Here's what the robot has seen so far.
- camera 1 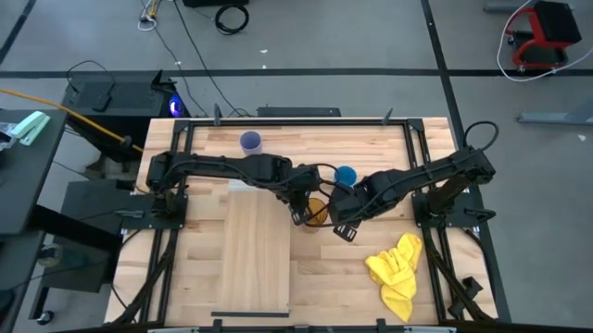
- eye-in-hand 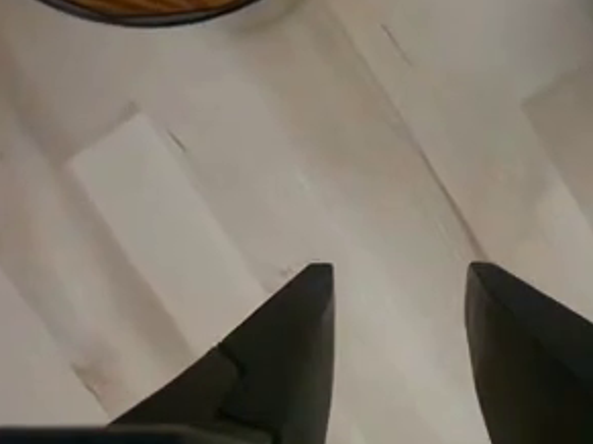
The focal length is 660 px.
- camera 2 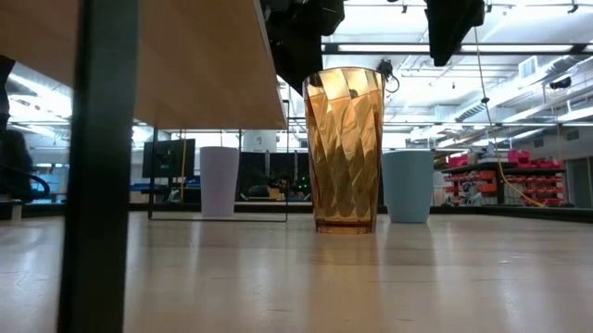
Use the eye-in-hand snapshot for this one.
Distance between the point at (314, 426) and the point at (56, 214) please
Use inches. 9.4
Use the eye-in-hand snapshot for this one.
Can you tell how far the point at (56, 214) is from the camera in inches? 11.7
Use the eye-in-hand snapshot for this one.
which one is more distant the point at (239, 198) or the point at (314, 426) point at (239, 198)
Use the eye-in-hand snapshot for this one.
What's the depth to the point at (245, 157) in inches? 11.4
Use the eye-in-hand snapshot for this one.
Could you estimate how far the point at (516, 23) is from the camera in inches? 10.7
